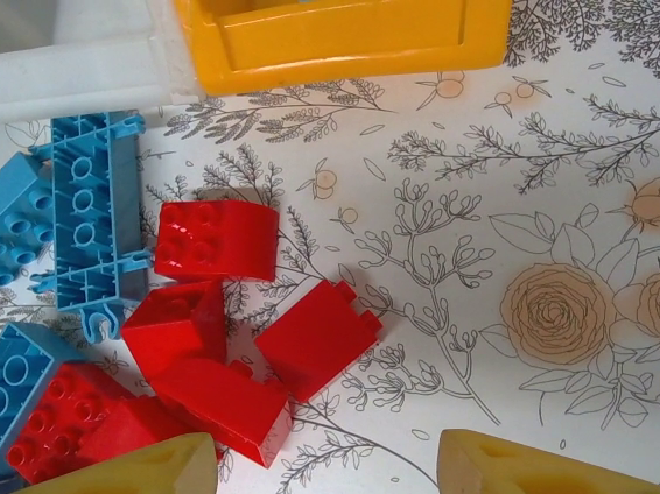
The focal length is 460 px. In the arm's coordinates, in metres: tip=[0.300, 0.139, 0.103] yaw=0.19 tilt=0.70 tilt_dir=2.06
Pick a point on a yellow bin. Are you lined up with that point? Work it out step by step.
Yellow bin: at (342, 41)
Going straight down, the gripper lands at: (380, 418)
Error right in the picture ≈ -0.003 m
Error up in the picture ≈ 0.140 m
Picture right, in the arm's axes = (cos(yaw), sin(yaw)) = (cos(0.19), sin(0.19)) = (0.982, 0.189)
Picture up, in the arm's axes = (-sin(yaw), cos(yaw)) = (-0.189, 0.982)
Move = error right × picture right + error up × picture up = -0.003 × (0.982, 0.189) + 0.140 × (-0.189, 0.982) = (-0.029, 0.137) m
Goal = tip + move = (0.300, 0.139) + (-0.029, 0.137) = (0.271, 0.276) m
Distance to move = √((-0.029)² + 0.137²) = 0.140 m
Lined up (within 0.02 m)? 0.140 ≥ 0.02, so no
